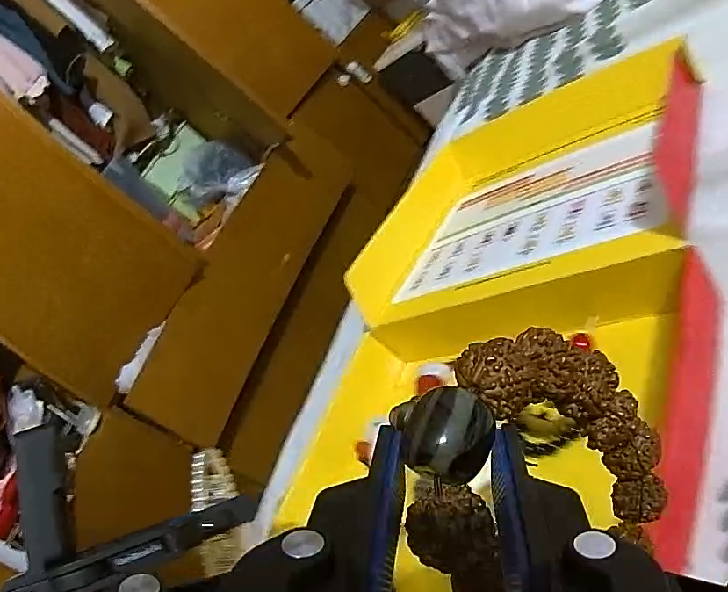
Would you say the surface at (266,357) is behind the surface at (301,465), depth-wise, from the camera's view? Yes
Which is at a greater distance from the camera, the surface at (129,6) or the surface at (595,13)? surface at (129,6)
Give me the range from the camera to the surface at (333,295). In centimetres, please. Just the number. 137.2
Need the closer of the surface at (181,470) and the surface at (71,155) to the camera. surface at (71,155)
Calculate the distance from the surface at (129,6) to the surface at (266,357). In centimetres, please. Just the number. 86.9
